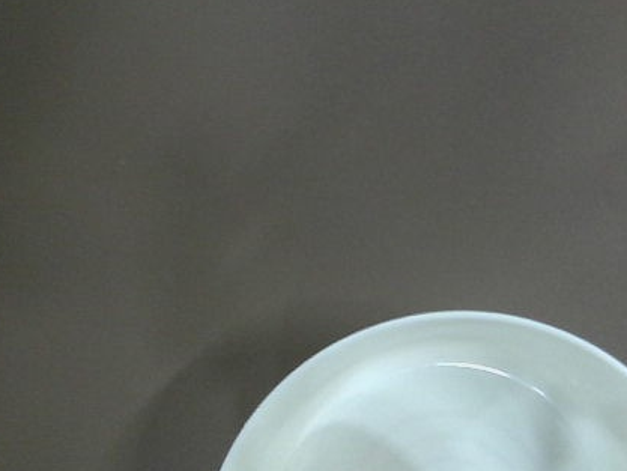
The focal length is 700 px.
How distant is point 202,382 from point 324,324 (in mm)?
40

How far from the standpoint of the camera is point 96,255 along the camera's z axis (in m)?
0.212

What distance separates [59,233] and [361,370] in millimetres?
99

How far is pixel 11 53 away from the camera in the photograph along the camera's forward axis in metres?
0.219

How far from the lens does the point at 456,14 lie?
0.203 m

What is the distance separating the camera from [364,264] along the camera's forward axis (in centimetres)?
20.2

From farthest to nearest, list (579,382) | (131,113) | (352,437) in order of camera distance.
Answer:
(131,113), (352,437), (579,382)

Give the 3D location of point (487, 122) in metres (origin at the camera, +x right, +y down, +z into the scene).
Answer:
(0.050, -0.032, 0.200)

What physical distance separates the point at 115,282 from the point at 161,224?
2.2 cm

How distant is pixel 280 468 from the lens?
186mm

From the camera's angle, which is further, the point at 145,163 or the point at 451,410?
the point at 145,163

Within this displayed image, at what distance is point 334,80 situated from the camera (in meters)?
0.206

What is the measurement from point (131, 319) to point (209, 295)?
24 millimetres

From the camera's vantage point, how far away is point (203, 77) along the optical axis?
211 mm

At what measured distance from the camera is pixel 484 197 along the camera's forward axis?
0.199 meters

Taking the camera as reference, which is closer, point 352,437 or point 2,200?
point 352,437

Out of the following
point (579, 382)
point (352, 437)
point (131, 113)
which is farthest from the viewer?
point (131, 113)

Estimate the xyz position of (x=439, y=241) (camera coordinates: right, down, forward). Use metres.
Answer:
(0.036, 0.002, 0.200)

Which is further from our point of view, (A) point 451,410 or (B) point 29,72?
(B) point 29,72

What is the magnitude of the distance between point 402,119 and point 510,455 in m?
0.100

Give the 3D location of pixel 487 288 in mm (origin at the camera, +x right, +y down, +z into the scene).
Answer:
(50, 15, 197)

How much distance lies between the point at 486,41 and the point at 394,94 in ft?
0.099

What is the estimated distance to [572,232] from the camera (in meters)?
0.195
